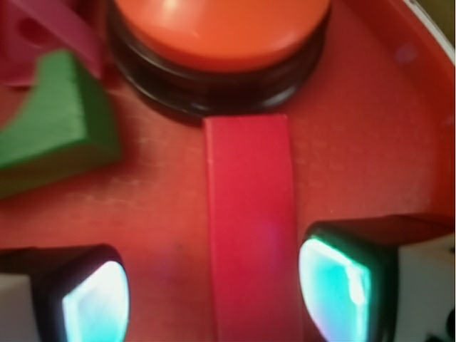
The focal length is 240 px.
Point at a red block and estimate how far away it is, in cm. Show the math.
Pixel: (252, 222)
Opposite edges: (210, 232), (295, 226)
Size in pixels = √((295 - 210)² + (232 - 226)²) = 85 px
True size ≈ 2.8 cm
Depth = focal length × true size / size in pixels = 240 × 2.8 / 85 = 7.9 cm
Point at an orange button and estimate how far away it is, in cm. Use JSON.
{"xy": [216, 35], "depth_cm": 6.1}
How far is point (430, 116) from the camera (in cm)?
10.0
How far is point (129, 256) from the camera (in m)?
0.083
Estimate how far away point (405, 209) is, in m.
0.092
